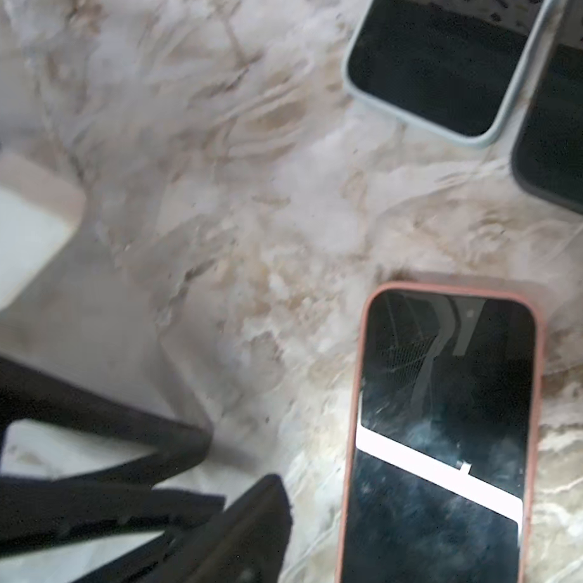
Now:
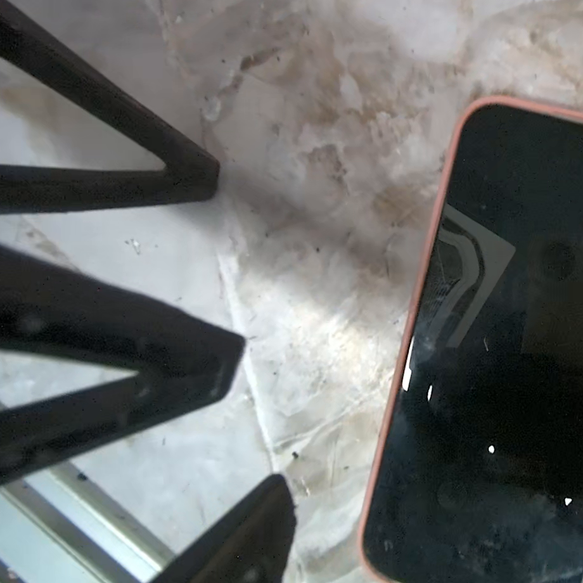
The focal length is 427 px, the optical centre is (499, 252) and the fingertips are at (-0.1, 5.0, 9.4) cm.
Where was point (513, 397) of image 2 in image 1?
[436, 519]
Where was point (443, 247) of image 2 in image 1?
[367, 406]
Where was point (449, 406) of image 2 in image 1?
[387, 536]
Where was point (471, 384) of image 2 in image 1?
[402, 514]
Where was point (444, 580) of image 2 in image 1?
out of view
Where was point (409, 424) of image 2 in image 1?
[358, 557]
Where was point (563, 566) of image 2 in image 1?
out of view
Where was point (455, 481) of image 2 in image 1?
out of view
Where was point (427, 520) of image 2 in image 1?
out of view
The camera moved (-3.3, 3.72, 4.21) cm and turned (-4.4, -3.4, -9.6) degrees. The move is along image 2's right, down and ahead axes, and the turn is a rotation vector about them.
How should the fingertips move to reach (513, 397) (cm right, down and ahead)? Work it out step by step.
Same point in image 1: (436, 519)
Lens distortion: small
Corrected for the turn = (436, 519) rotated by (4.4, 3.4, 9.6) degrees = (425, 462)
Disparity in x = 425 - 513 = -88 px
Pixels from centre = 425 - 499 = -74 px
Depth = (focal length · move right - pixels from centre · move ahead) / disparity = (427 · (-3.3) - (-74) · 4.21) / (-88) = (-1409.1 - (-311.54)) / (-88) = -1097.56 / (-88) = 12.5 cm
Right of the camera ≈ 0.4 cm
Down from the camera ≈ 4.0 cm
Offset = (right, down, depth) - fingertips = (0.4, 4.0, 12.5) - (-0.1, 5.0, 9.4) = (0.5, -1.0, 3.1) cm
Between the fingers? no
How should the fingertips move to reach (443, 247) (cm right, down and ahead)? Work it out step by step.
Same point in image 1: (367, 406)
Lens distortion: small, but non-square pixels can throw off triangulation
Depth ≈ 13.6 cm
Right of the camera = (x - centre x) · depth / focal length = (443 - 499) · 13.6 / 427 = -1.8 cm
Down from the camera = (y - centre y) · depth / focal length = (247 - 252) · 13.6 / 427 = -0.2 cm
Offset = (right, down, depth) - fingertips = (-1.8, -0.2, 13.6) - (-0.1, 5.0, 9.4) = (-1.7, -5.2, 4.2) cm
Between the fingers? no
